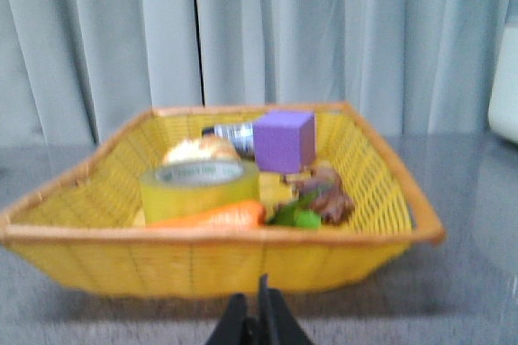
<question>Based on the photo, which is farther from the gripper's fingertips: the yellow basket at (111, 265) or the tape?</question>
<answer>tape</answer>
<question>Euclidean distance to the gripper's fingertips: which is larger, that of the carrot or that of the purple block at (283, 134)? Name the object.</question>
<answer>purple block</answer>
